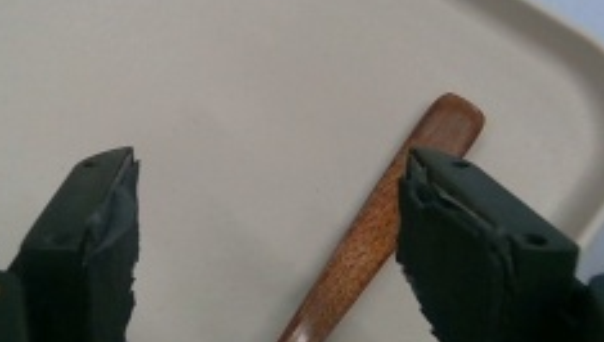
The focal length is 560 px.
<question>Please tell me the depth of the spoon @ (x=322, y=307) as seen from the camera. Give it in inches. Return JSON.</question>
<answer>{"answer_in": 5.8}</answer>
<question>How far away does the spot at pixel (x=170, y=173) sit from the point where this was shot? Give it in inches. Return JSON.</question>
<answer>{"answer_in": 6.5}</answer>
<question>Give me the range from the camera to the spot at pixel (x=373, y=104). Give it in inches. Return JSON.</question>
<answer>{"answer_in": 7.1}</answer>
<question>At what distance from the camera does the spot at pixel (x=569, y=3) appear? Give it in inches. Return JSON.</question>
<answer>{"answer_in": 8.1}</answer>
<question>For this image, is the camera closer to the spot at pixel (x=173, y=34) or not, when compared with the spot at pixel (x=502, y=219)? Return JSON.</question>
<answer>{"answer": false}</answer>
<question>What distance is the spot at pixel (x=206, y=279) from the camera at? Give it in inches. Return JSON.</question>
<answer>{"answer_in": 6.1}</answer>
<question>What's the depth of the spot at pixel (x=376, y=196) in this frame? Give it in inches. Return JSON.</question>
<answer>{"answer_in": 6.5}</answer>
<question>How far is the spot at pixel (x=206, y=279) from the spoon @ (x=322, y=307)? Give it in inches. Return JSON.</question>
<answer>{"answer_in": 1.3}</answer>
